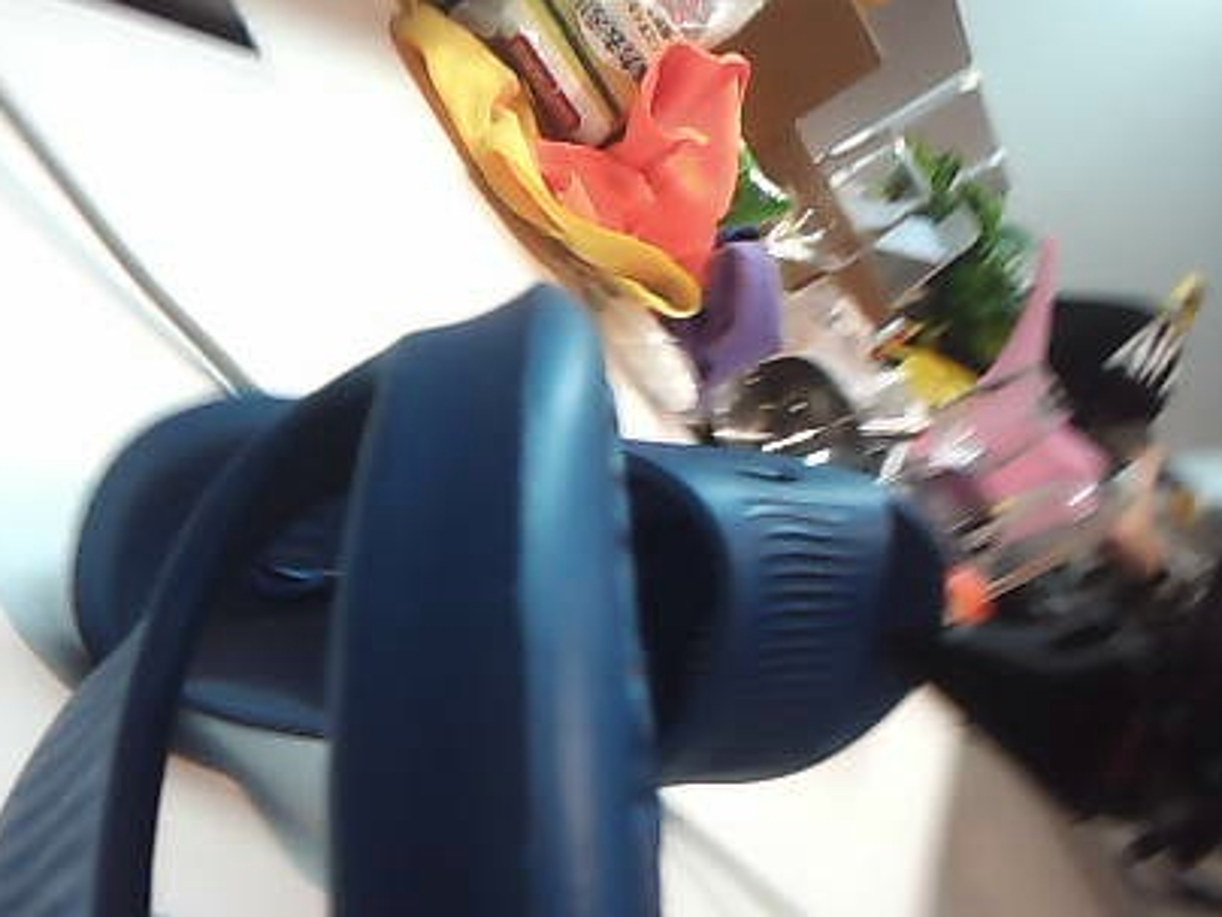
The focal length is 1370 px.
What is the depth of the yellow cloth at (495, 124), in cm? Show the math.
Actual span ≈ 23.3 cm
Opposite edges: (400, 17), (660, 312)
Span in the image = √((660 − 400)² + (312 − 17)²) = 393 px
Depth = focal length × actual span / span in the image = 1370 × 23.3 / 393 = 81.2 cm
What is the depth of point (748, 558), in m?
0.397
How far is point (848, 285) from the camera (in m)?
1.212
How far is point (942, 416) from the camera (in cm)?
134.6
